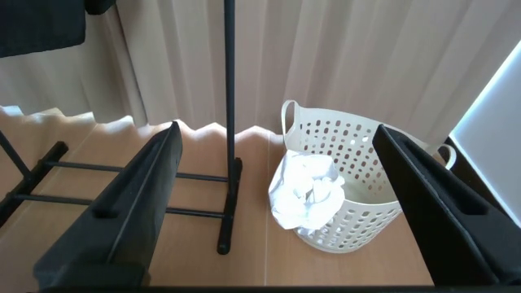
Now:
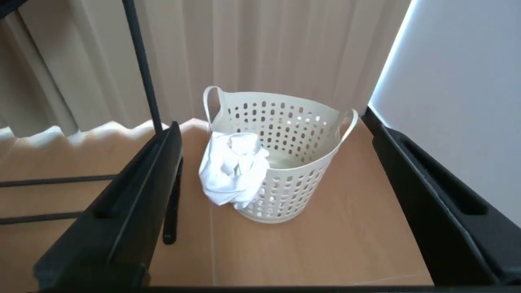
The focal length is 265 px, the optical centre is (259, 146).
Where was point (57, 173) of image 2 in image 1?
[125, 162]
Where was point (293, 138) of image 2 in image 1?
[363, 163]
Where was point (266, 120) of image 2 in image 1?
[337, 140]
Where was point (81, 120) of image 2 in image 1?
[151, 115]
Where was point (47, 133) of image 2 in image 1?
[121, 121]
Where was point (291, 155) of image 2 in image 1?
[358, 181]
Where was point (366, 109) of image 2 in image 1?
[446, 139]
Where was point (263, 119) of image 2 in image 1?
[333, 138]
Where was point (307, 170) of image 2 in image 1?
[387, 208]
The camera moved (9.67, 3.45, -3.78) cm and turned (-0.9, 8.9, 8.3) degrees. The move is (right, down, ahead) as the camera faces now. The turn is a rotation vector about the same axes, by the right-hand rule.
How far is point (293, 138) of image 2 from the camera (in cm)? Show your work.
In image 1: (363, 163)
Lens distortion: small
With the camera's turn undone = (363, 163) rotated by (0.9, -8.9, -8.3) degrees = (319, 147)
Shift in x = 319 - 293 = 26 px
Pixels from centre = 319 - 259 = 60 px
Depth = (focal length * move right - pixels from centre * move ahead) / shift = (265 * 9.67 - 60 * (-3.78)) / 26 = (2562.55 - (-226.8)) / 26 = 2789.35 / 26 = 107.3 cm
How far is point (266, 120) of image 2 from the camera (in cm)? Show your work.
In image 1: (337, 140)
Lens distortion: small
With the camera's turn undone = (337, 140) rotated by (0.9, -8.9, -8.3) degrees = (292, 128)
Shift in x = 292 - 266 = 26 px
Pixels from centre = 292 - 259 = 33 px
Depth = (focal length * move right - pixels from centre * move ahead) / shift = (265 * 9.67 - 33 * (-3.78)) / 26 = (2562.55 - (-124.74)) / 26 = 2687.29 / 26 = 103.4 cm
